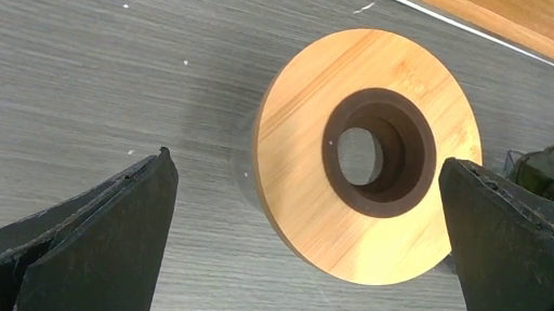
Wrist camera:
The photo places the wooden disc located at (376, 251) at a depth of 8.2 in.
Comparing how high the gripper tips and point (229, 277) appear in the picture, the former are higher.
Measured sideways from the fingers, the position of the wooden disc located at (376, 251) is 1.1 in to the right.
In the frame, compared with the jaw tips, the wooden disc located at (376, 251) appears lower.
